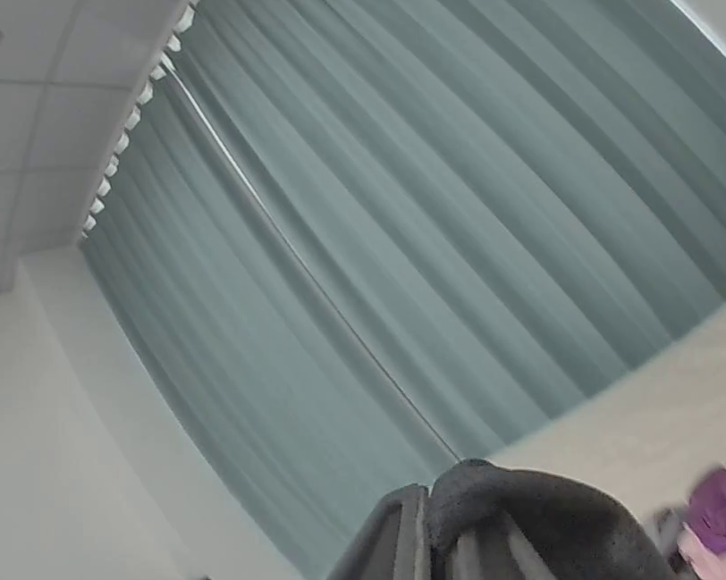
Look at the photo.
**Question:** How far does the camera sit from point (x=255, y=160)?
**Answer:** 6.9 ft

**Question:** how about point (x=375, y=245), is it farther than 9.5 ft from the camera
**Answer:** No

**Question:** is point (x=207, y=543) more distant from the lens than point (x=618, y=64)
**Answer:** Yes

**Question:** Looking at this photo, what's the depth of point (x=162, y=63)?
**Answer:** 7.6 ft

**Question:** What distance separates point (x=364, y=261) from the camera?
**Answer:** 6.3 ft

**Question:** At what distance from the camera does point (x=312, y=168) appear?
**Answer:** 6.4 ft

